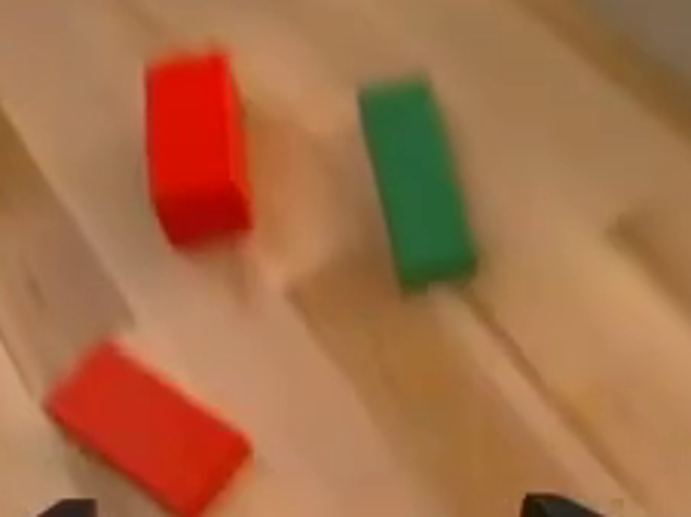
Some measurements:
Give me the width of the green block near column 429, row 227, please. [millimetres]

24 mm

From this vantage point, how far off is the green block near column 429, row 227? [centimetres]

30.7 cm

